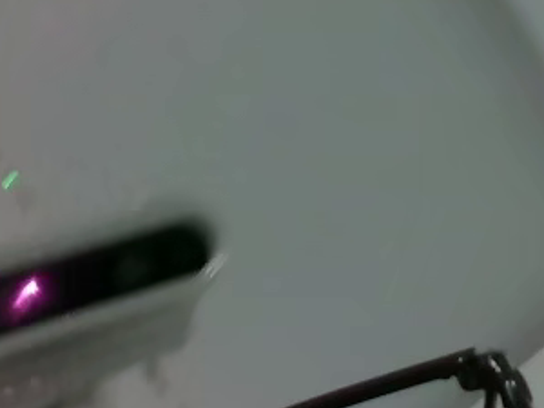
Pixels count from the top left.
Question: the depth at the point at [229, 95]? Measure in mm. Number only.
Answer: 755

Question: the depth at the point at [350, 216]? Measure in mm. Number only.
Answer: 793

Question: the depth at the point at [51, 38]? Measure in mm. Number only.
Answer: 723

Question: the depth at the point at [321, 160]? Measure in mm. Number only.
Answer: 782

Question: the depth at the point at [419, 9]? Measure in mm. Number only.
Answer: 784

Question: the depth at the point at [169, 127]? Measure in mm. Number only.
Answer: 748

